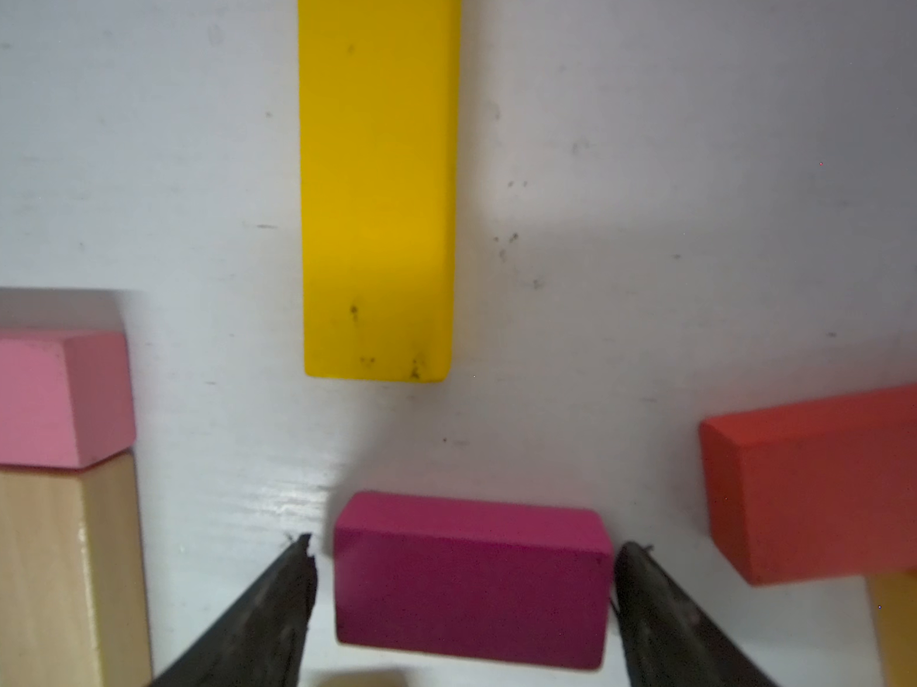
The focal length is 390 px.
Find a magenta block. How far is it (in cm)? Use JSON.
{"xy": [484, 580], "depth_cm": 8.4}
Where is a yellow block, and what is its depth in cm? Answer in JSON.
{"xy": [379, 42], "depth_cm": 7.3}
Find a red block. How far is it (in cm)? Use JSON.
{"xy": [858, 482], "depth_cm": 7.5}
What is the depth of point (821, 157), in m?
0.082
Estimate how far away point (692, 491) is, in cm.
9.2
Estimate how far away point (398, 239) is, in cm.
7.8
